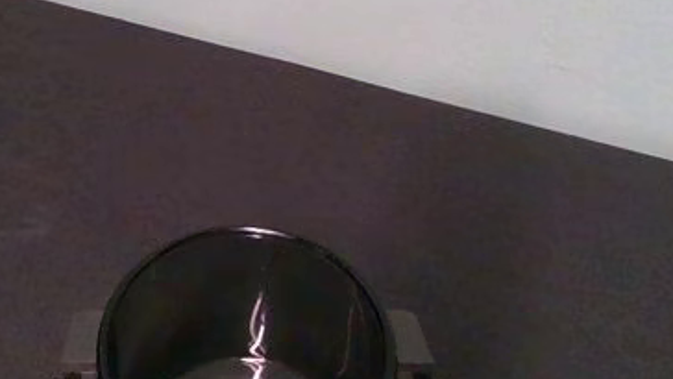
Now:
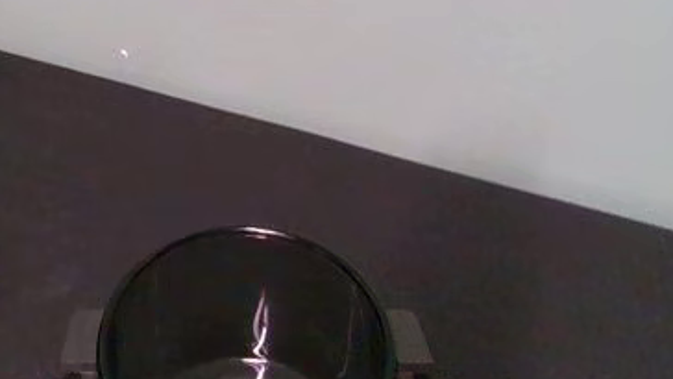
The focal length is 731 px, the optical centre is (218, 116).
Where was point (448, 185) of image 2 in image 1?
[456, 122]
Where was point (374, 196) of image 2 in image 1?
[377, 134]
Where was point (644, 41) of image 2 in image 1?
out of view
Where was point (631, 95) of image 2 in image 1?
[659, 21]
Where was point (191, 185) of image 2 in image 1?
[180, 123]
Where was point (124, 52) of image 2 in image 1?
out of view
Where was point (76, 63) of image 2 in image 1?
out of view
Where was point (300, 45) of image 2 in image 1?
out of view
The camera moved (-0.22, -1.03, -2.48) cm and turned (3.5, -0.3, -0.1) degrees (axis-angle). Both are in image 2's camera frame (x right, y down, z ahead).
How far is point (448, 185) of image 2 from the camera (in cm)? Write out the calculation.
Same point in image 1: (456, 122)
Lens distortion: small
With the camera's turn undone = (456, 122) rotated by (-3.5, 0.3, 0.1) degrees = (461, 167)
Parallax in y = 167 - 185 = -18 px
Pixels from centre = 167 - 116 = 51 px
Depth = (focal length · move down - pixels from centre · move ahead) / parallax = (731 · (-1.03) - 51 · (-2.48)) / (-18) = (-752.93 - (-126.48)) / (-18) = -626.45 / (-18) = 34.8 cm
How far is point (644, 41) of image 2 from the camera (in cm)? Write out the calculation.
Same point in image 1: out of view, so can't triangulate
Estimated depth ≈ 29.1 cm
